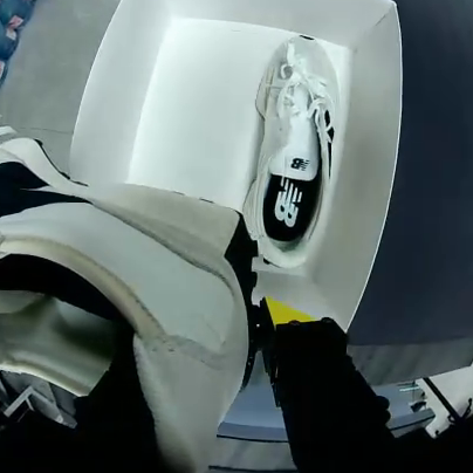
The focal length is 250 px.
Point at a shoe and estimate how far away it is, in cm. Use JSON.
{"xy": [296, 97], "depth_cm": 24.0}
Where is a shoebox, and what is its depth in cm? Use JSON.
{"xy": [169, 121], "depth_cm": 33.1}
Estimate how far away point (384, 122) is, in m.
0.211
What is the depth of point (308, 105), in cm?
24.2
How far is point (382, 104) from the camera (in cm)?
21.6
